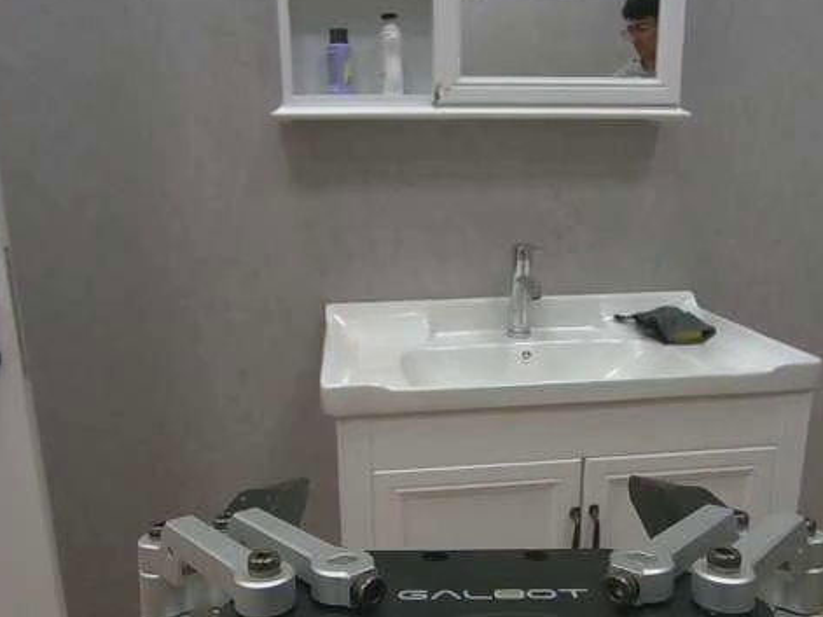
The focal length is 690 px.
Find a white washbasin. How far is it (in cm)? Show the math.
Pixel: (418, 357)
Opposite edges: (323, 361), (767, 337)
Apparent span = √((767 - 323)² + (361 - 337)²) = 445 px
Actual span ≈ 78.8 cm
Depth = focal length · actual span / apparent span = 690 · 78.8 / 445 = 122.2 cm
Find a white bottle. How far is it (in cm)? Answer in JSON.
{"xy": [390, 34], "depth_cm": 126.8}
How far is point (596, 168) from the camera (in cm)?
144.6
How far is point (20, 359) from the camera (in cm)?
83.5
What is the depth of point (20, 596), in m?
0.910
